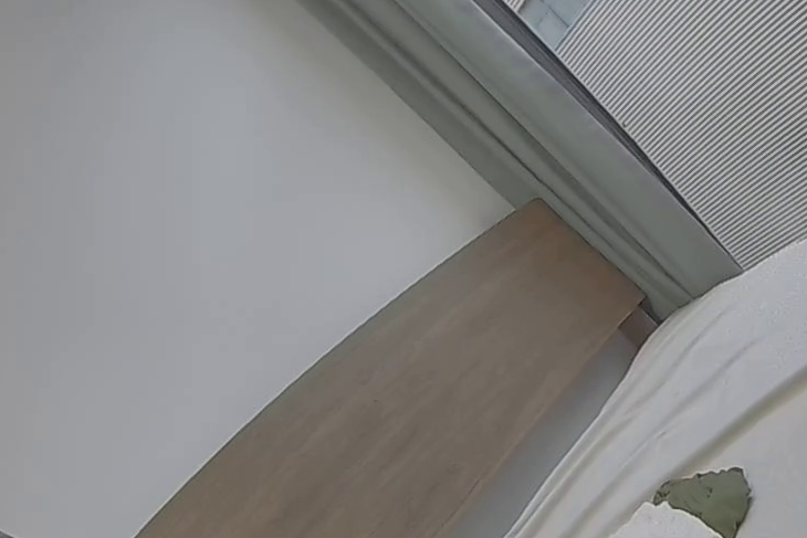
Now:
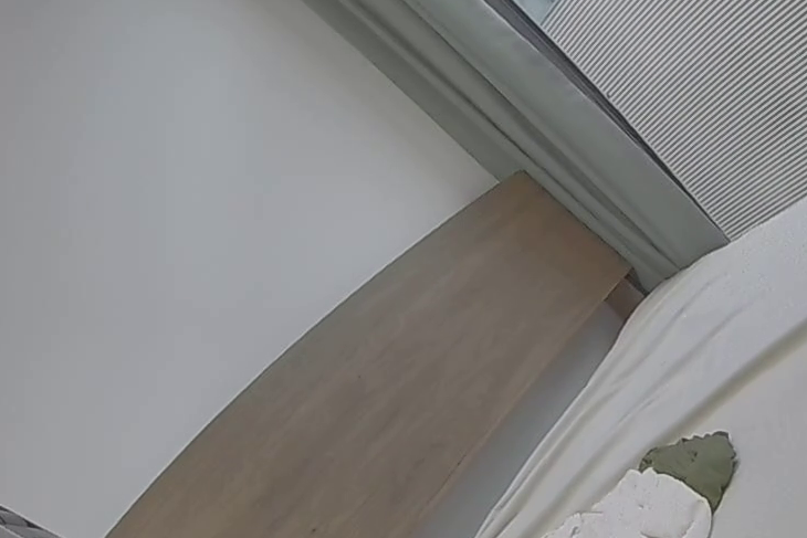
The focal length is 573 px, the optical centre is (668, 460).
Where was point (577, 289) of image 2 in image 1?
[591, 318]
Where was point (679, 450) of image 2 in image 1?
[694, 485]
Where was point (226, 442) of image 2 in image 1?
[241, 463]
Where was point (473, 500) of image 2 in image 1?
[486, 526]
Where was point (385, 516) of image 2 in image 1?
out of view
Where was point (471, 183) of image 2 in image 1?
[488, 211]
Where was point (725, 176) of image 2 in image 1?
[738, 206]
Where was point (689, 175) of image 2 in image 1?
[703, 204]
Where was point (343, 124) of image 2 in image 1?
[362, 149]
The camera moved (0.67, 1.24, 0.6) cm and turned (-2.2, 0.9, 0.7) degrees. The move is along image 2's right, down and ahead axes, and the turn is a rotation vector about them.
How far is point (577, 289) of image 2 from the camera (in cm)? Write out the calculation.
Same point in image 1: (591, 318)
Lens distortion: small
With the camera's turn undone = (591, 318) rotated by (2.2, -0.9, -0.7) degrees = (579, 295)
Disparity in y = 295 − 289 = 6 px, too small to triangulate
Estimated depth ≈ 133.8 cm
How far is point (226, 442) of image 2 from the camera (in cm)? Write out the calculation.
Same point in image 1: (241, 463)
Lens distortion: too large to triangulate
Estimated depth ≈ 80.5 cm
